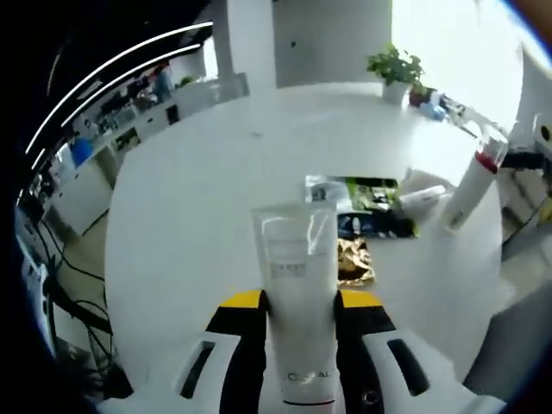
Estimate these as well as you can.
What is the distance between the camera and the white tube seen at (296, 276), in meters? 0.098 m
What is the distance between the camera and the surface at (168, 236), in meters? 0.228 m
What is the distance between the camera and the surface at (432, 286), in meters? 0.158 m
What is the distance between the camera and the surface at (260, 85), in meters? 2.200 m
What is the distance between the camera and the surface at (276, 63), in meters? 2.341 m
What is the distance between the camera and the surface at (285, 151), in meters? 0.360 m
